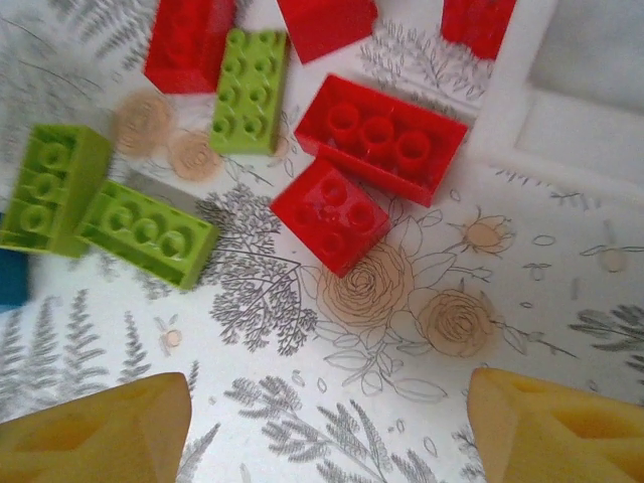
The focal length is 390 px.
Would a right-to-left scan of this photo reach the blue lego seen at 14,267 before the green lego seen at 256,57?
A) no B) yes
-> A)
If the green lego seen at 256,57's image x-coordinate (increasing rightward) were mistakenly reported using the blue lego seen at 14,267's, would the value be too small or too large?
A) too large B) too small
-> B)
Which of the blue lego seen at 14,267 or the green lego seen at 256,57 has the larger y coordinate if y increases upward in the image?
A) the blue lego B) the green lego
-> B)
